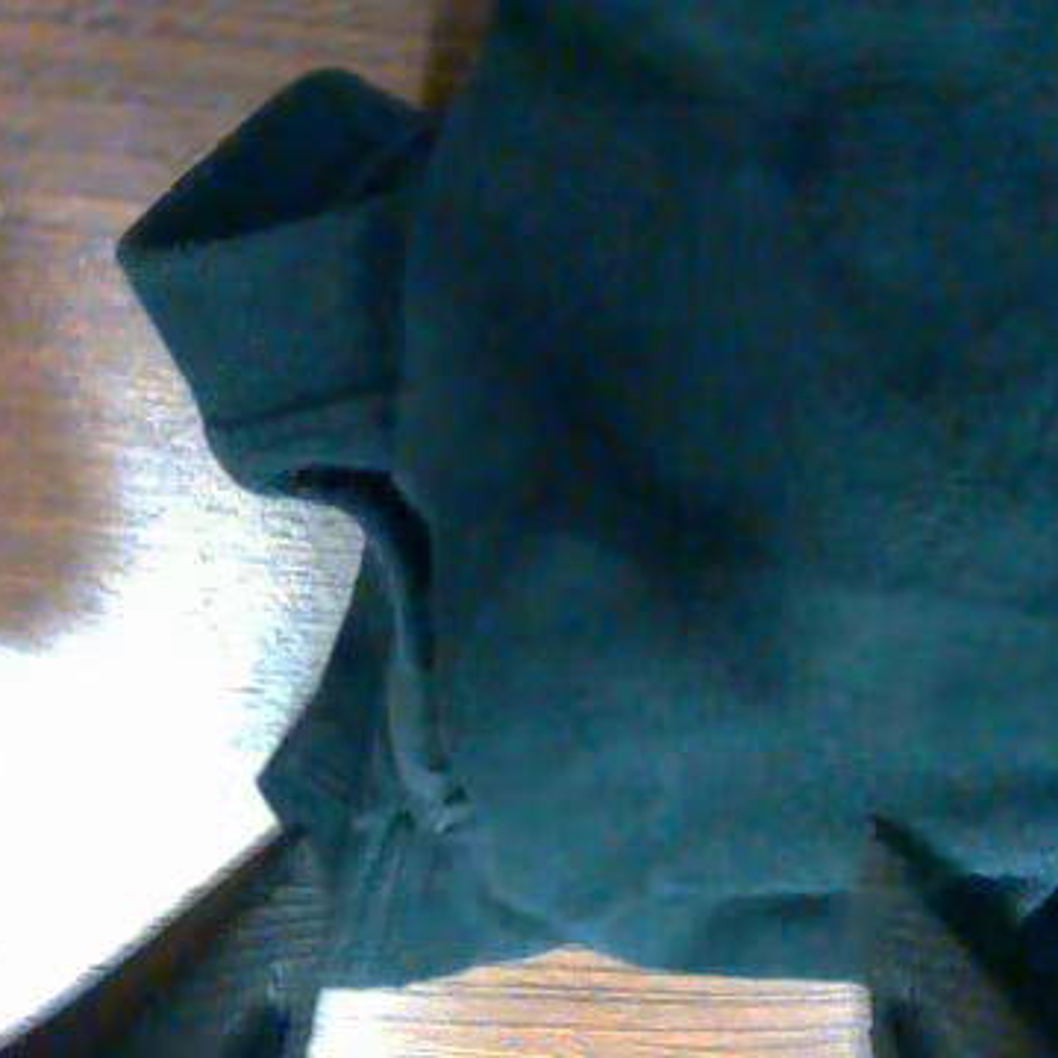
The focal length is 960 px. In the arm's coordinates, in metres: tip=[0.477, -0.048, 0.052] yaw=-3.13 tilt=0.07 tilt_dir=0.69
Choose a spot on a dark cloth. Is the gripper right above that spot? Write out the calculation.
Dark cloth: at (891, 371)
Going straight down, the gripper lands at: (604, 669)
Gap right in the image ≈ 0.033 m
Gap up in the image ≈ 0.037 m
Image right, in the arm's axes = (cos(yaw), sin(yaw)) = (cos(-3.13), sin(-3.13)) = (-1.000, -0.012)
Image up, in the arm's axes = (-sin(yaw), cos(yaw)) = (0.012, -1.000)
Move = gap right × image right + gap up × image up = 0.033 × (-1.000, -0.012) + 0.037 × (0.012, -1.000) = (-0.033, -0.037) m
New position = tip + move = (0.477, -0.048) + (-0.033, -0.037) = (0.444, -0.085) m
Length of the move = √((-0.033)² + (-0.037)²) = 0.050 m
Lined up (within 0.02 m)? 0.050 ≥ 0.02, so no
